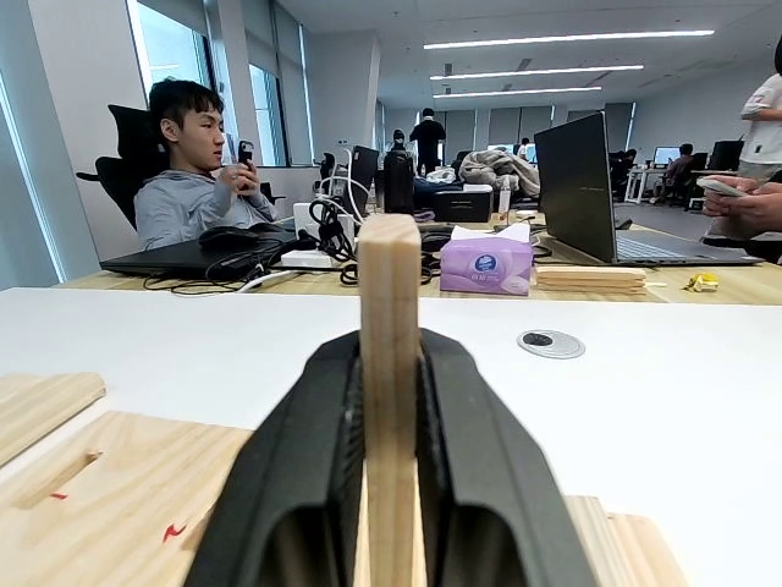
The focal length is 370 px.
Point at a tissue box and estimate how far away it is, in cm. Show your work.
Position in the image: (479, 263)
Edge pixels: (441, 257), (531, 260)
Size in the image = √((531 - 441)² + (260 - 257)²) = 90 px
Physical size ≈ 11.5 cm
Distance = focal length × physical size / size in the image = 370 × 11.5 / 90 = 47.3 cm
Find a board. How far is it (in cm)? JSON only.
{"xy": [37, 404], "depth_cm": 23.2}
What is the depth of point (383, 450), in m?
0.09
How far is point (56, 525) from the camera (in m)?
0.14
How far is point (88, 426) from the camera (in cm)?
20.9
